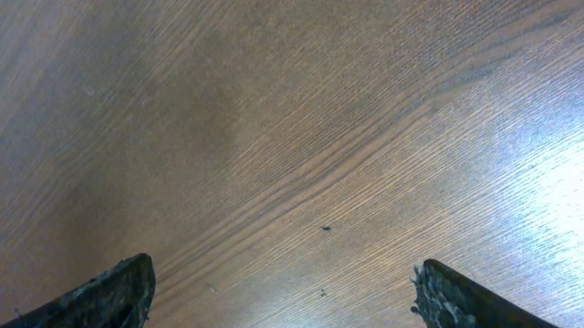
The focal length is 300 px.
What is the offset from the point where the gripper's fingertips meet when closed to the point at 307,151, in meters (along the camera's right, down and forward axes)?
(0.015, -0.045, 0.157)

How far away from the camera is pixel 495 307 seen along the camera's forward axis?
0.06 meters

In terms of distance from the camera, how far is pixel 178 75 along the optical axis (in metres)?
0.27

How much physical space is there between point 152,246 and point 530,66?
14.30 inches

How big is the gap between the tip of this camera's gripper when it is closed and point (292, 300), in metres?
0.21

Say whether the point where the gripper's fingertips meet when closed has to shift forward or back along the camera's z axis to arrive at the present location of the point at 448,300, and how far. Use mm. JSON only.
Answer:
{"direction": "back", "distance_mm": 18}

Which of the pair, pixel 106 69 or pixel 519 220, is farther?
pixel 106 69

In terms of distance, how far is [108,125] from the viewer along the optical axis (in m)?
0.30

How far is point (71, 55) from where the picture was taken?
29.6 centimetres

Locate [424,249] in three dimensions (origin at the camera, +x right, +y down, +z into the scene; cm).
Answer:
(11.0, 7.0, 24.1)

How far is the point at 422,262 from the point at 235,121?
7.81 inches

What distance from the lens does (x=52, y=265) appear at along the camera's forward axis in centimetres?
35.5

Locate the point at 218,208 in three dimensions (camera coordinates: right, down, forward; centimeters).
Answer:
(-6.8, 4.2, 28.3)

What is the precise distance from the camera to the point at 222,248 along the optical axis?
29.0cm

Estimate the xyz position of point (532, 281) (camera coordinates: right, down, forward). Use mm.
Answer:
(186, 90, 225)

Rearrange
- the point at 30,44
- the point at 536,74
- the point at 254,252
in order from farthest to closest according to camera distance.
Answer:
the point at 30,44, the point at 254,252, the point at 536,74

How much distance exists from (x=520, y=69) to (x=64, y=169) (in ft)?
1.42

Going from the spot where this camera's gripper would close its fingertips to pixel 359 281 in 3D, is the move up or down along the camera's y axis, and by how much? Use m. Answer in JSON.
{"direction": "down", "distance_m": 0.069}

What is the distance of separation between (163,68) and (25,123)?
0.19m

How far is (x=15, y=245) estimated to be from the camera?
1.198 feet

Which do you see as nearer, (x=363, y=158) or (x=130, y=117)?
(x=363, y=158)

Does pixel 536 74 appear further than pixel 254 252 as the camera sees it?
No

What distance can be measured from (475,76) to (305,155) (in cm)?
13.9

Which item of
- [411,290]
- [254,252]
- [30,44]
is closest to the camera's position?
[411,290]

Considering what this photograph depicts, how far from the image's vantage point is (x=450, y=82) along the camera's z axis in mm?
216

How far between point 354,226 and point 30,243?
389 mm

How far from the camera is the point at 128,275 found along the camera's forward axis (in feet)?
0.26
